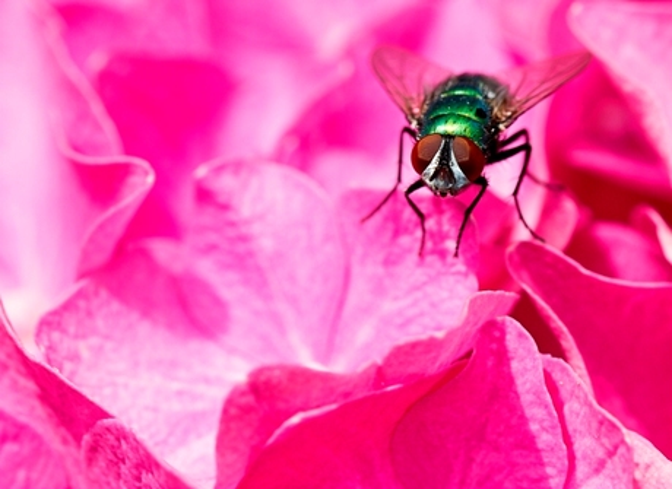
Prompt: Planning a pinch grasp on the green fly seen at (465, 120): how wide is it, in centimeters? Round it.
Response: 1

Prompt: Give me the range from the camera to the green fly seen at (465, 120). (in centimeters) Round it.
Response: 7

